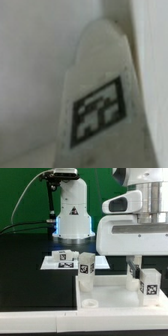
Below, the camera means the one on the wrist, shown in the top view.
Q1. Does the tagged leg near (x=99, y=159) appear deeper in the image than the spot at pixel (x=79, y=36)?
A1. No.

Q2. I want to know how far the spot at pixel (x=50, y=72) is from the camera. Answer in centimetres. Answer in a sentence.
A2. Along the camera's viewing axis, the spot at pixel (x=50, y=72) is 15.6 centimetres out.

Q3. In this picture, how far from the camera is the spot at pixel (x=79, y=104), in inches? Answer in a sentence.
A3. Along the camera's viewing axis, the spot at pixel (x=79, y=104) is 4.1 inches out.

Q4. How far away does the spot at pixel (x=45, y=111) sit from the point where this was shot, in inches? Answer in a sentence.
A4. The distance between the lens and the spot at pixel (x=45, y=111) is 6.4 inches.

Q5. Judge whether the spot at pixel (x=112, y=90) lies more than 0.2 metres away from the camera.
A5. No.

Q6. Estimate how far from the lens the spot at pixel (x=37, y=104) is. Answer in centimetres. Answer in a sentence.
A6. From the viewpoint of this photo, the spot at pixel (x=37, y=104) is 16.1 centimetres away.

